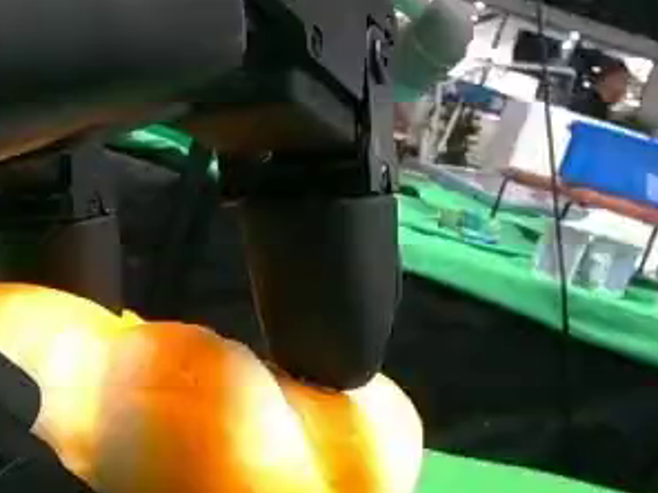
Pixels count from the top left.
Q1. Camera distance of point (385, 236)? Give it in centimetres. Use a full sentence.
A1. The z-distance from the camera to point (385, 236) is 14.1 cm.

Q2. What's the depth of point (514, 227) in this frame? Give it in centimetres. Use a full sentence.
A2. Along the camera's viewing axis, point (514, 227) is 126.8 cm out.

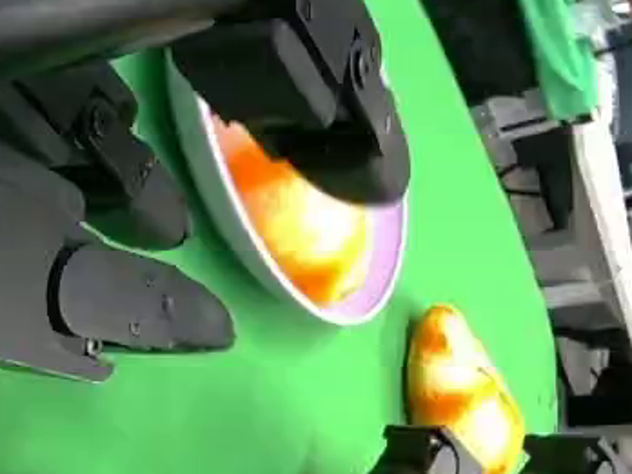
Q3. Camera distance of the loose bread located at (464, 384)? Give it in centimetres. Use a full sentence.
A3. The z-distance from the camera to the loose bread located at (464, 384) is 40.6 cm.

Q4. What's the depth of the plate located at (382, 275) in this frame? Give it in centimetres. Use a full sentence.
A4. Along the camera's viewing axis, the plate located at (382, 275) is 36.7 cm out.

